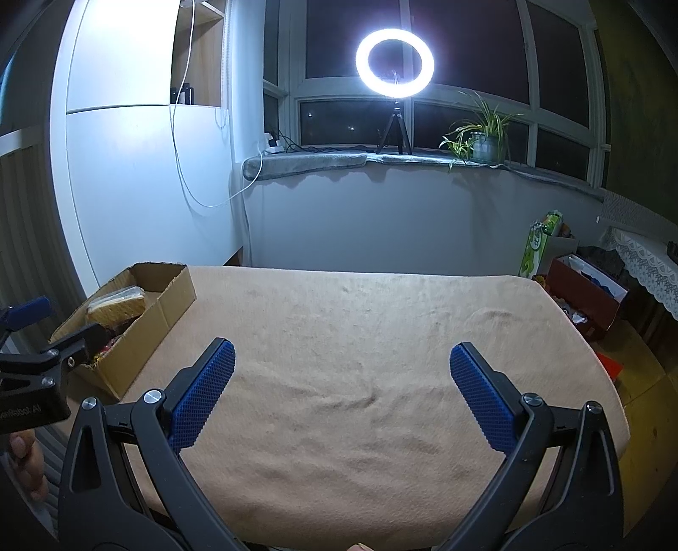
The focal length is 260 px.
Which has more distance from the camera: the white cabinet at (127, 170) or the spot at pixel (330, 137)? The spot at pixel (330, 137).
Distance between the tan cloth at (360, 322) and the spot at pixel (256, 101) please 99.9 cm.
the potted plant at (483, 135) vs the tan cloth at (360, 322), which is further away The potted plant.
